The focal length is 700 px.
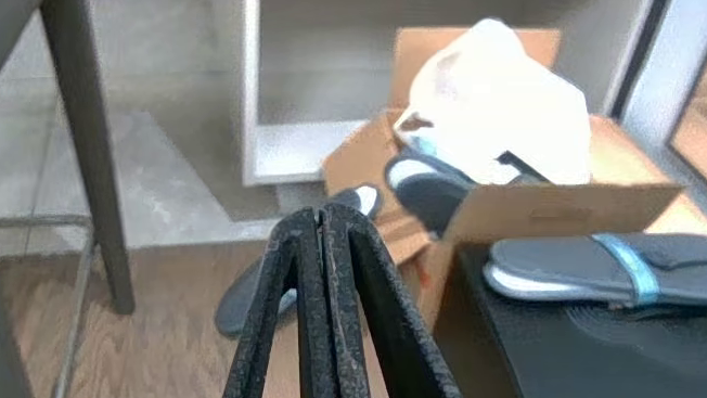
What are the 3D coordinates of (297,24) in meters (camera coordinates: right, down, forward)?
(-0.101, -0.308, 1.268)

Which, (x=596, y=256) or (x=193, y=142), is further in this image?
(x=193, y=142)

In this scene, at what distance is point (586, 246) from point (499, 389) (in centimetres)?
17.6

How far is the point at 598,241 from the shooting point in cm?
74.1

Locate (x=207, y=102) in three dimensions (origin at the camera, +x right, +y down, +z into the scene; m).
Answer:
(-0.301, -0.196, 1.433)

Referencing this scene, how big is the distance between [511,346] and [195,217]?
639 mm

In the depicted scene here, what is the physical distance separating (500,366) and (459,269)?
137mm

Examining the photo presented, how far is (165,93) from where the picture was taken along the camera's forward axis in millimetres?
1449

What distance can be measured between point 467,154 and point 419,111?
9.8 centimetres

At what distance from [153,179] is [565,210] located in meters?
0.736

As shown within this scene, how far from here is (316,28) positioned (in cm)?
127.9

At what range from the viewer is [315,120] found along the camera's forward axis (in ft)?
3.918

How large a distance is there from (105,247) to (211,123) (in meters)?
0.551

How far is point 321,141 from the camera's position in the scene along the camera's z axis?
1138mm

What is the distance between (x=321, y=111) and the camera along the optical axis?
4.002ft

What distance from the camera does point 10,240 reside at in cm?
104.9

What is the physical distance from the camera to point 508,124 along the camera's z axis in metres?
0.890

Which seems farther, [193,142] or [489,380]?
[193,142]

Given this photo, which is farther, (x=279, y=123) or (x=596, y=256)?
(x=279, y=123)

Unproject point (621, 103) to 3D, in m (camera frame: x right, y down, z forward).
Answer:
(0.397, -0.138, 1.106)

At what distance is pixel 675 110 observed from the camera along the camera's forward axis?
3.275 ft
